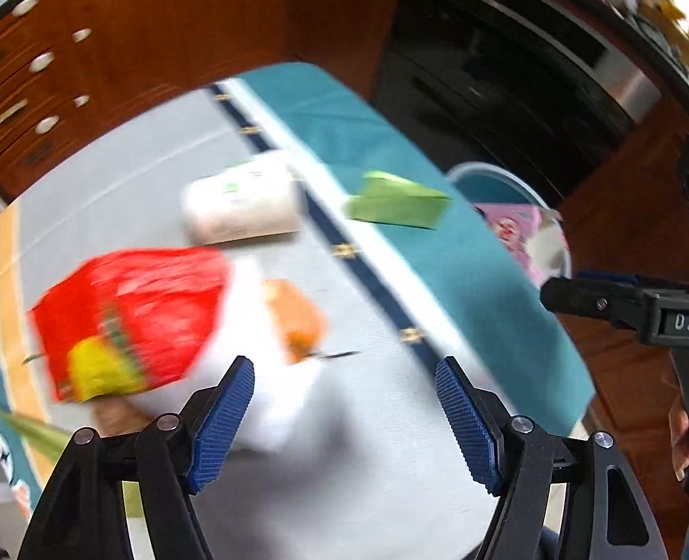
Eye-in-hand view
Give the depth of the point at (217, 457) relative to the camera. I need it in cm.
The depth is 7.3 centimeters.
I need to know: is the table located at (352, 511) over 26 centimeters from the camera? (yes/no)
No.
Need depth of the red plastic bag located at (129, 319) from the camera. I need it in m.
Depth: 0.139 meters.
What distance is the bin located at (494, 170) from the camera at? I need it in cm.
I'd say 42.9 centimeters.
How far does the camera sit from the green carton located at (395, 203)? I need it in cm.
The green carton located at (395, 203) sits about 25.9 centimeters away.
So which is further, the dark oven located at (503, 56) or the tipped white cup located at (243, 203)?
The dark oven is farther.
